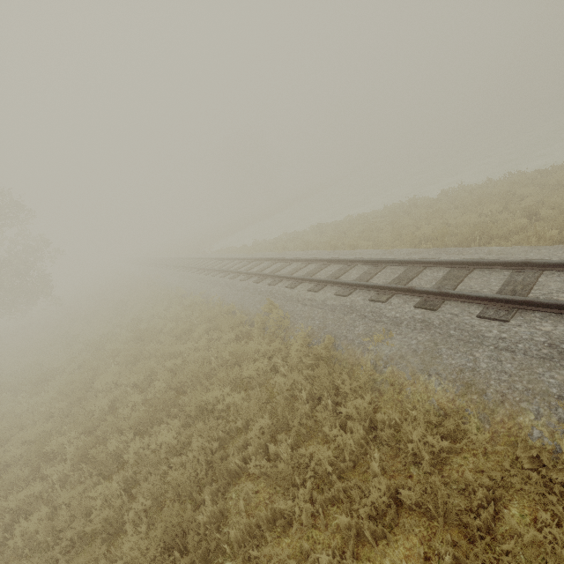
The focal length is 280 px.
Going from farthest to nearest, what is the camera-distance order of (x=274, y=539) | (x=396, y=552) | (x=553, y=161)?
1. (x=553, y=161)
2. (x=274, y=539)
3. (x=396, y=552)

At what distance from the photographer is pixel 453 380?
14.6 feet

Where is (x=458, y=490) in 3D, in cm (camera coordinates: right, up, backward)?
(222, -262, -354)

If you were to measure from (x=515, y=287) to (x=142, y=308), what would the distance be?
53.6 ft

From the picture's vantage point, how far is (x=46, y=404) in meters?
8.88

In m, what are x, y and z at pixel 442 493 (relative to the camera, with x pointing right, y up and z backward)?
(1.79, -2.35, -3.15)

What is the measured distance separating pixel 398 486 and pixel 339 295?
5.00 meters

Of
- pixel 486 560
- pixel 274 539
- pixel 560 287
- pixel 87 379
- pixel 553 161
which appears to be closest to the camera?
pixel 486 560

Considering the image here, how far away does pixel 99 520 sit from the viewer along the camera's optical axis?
436 cm

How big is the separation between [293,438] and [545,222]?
9780 millimetres

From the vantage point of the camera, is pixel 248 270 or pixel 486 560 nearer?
pixel 486 560

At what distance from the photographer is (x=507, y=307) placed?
202 inches

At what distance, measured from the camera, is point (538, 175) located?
42.2 feet

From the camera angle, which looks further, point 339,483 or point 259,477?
point 259,477

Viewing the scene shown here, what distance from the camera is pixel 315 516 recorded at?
3824 mm

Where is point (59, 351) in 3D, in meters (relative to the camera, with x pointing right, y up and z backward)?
(-10.92, -3.40, -13.84)

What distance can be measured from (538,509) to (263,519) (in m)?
3.22

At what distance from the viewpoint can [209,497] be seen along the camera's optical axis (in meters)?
4.35

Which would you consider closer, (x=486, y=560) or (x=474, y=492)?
(x=486, y=560)

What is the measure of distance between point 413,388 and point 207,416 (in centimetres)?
395
